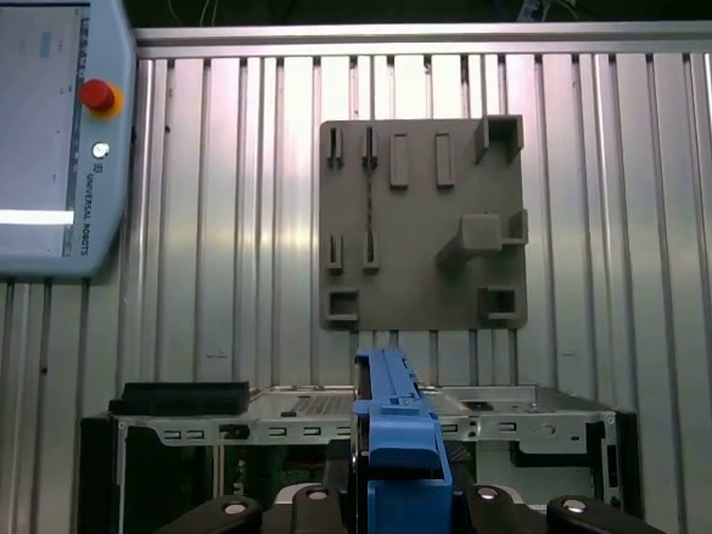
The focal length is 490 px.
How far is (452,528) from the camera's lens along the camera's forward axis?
11.6 centimetres

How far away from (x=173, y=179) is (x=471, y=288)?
1.088ft

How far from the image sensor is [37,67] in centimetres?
49.6

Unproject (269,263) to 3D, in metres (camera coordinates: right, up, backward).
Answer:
(-0.089, 0.004, -0.500)

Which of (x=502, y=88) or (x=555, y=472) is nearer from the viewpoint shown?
(x=555, y=472)

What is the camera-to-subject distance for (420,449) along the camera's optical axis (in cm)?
12.1

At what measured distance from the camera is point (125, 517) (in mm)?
313

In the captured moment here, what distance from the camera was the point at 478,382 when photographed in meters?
0.478

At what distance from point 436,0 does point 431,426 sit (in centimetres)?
155.0

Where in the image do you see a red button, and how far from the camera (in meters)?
(96, 95), 0.464 meters

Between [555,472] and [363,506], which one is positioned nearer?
[363,506]

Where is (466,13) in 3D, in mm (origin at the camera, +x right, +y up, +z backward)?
(325, 742, -1416)

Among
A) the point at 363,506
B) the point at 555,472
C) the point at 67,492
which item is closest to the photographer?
the point at 363,506

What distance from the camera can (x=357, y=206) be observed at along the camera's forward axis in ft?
1.629

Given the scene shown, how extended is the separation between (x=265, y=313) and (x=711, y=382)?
0.454 meters

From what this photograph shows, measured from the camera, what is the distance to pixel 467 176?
0.496 meters

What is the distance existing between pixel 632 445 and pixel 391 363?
199 mm

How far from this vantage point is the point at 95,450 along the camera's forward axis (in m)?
0.309
